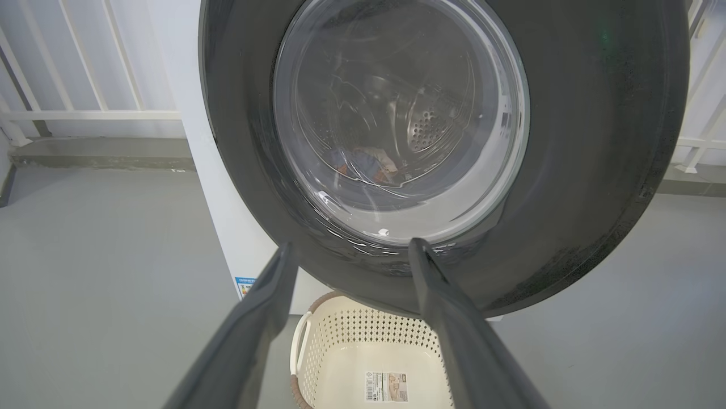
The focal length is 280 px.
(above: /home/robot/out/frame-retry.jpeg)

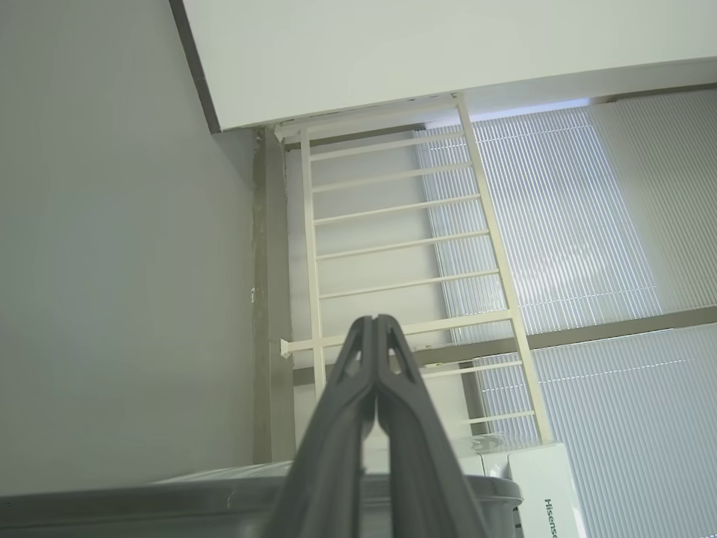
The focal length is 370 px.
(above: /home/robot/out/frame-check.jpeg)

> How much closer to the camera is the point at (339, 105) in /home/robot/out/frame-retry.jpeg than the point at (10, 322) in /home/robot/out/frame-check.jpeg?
17.9 centimeters
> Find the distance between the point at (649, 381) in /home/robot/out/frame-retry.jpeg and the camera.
48.5 centimeters
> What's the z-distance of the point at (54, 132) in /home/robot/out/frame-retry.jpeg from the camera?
111.8 centimeters
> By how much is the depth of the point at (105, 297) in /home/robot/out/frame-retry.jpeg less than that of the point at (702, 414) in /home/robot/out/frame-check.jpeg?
54.9 centimeters
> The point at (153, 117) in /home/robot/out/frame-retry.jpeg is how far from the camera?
106.0 centimeters
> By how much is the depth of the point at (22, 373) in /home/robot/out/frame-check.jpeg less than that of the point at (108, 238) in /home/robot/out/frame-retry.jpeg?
22.6 centimeters
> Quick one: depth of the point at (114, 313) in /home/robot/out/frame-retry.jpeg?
59.5 centimeters
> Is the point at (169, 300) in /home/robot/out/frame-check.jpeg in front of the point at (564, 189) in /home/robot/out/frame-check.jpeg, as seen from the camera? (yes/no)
yes
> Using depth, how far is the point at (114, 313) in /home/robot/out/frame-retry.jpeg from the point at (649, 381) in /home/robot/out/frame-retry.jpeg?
111.4 centimeters
